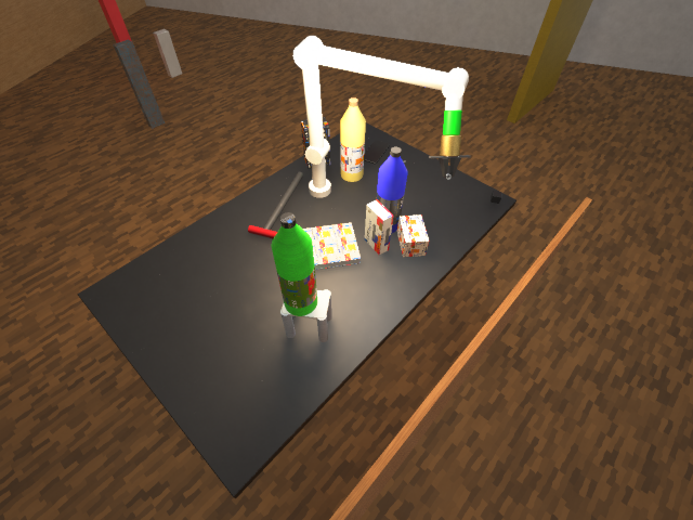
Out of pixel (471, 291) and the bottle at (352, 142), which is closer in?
bottle at (352, 142)
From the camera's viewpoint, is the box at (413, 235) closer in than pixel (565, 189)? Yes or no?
yes
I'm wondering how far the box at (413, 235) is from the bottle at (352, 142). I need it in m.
0.41
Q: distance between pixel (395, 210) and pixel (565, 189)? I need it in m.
1.69
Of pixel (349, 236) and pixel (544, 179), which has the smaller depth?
pixel (349, 236)
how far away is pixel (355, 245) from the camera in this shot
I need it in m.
1.27
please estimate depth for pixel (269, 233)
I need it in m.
1.30
